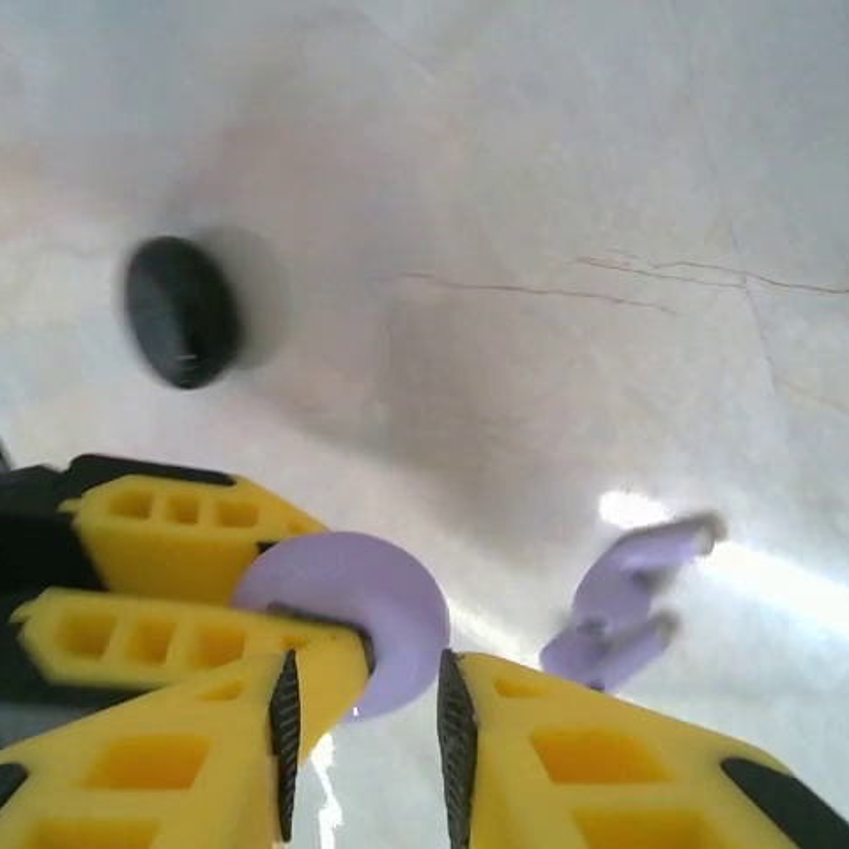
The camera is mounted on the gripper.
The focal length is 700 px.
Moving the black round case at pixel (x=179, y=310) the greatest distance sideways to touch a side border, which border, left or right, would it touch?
Right.
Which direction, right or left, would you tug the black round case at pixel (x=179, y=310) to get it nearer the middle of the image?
Right.
